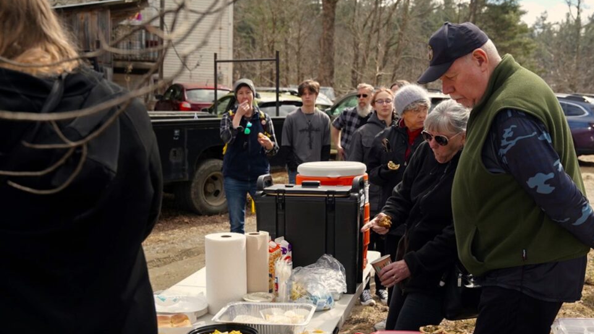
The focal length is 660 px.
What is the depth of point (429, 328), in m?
2.619
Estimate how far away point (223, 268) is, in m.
3.074
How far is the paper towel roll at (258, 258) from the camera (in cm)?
320.5
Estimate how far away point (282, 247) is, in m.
3.473
